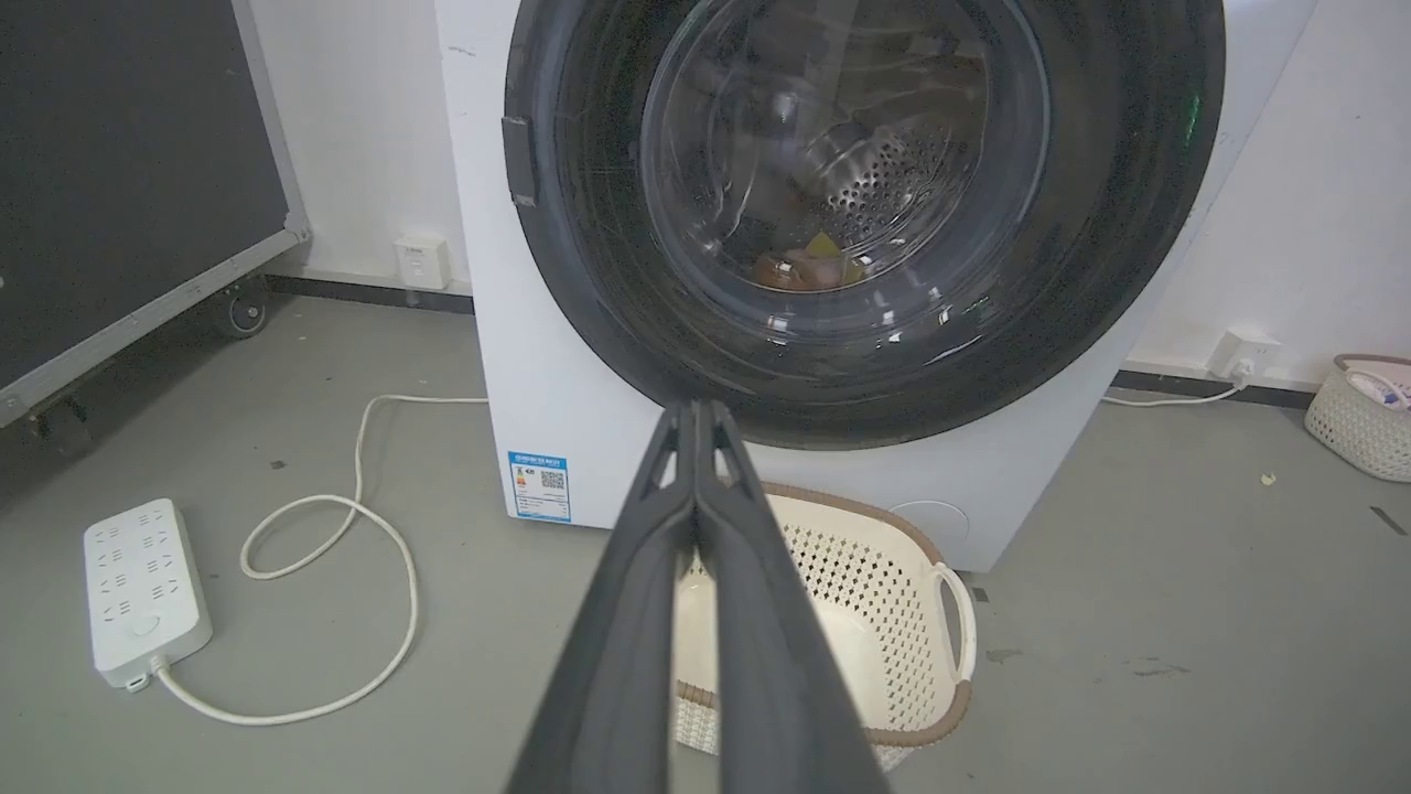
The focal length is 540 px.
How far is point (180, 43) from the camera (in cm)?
76.5
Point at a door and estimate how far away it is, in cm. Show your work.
Location: (1115, 221)
Opposite edges: (523, 224), (1182, 224)
Span in pixels = 1182 - 523 = 659 px
Actual span ≈ 49.1 cm
Depth = focal length · actual span / span in pixels = 540 · 49.1 / 659 = 40.2 cm
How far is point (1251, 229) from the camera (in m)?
0.928
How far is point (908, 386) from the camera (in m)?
0.474
